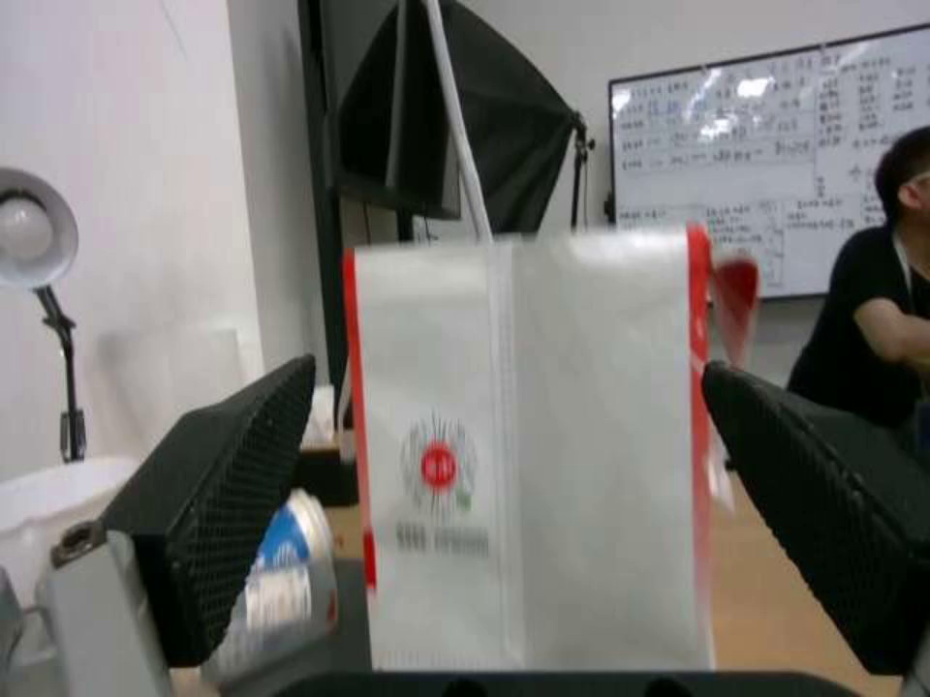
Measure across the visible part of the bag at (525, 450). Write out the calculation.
True span ≈ 17.8 cm
Opposite edges: (357, 452), (700, 449)
Apparent span = √((700 − 357)² + (452 − 449)²) = 343 px
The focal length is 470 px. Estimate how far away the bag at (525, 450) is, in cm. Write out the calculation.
Distance = focal length × true span / apparent span = 470 × 17.8 / 343 = 24.4 cm
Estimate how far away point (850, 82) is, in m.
2.022
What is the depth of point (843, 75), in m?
2.027
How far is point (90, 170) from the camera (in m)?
0.858
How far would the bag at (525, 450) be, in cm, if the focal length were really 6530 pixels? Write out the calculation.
Distance = focal length × true span / apparent span = 6530 × 17.8 / 343 = 338.9 cm
